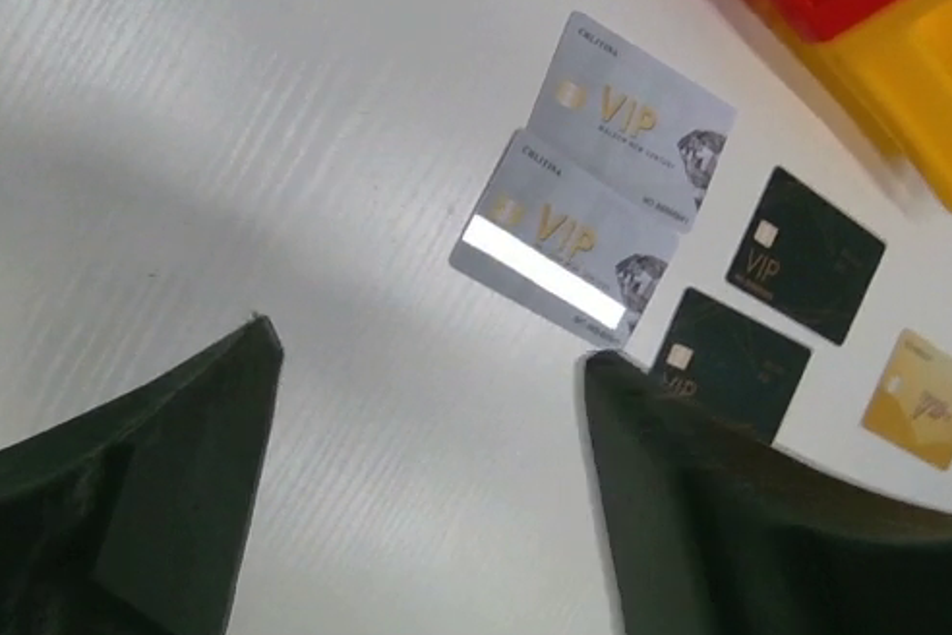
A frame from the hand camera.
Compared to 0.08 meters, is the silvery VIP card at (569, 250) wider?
No.
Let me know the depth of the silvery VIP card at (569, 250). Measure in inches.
11.0
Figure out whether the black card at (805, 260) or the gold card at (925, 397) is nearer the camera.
black card
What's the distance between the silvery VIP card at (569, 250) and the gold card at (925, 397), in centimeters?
23.9
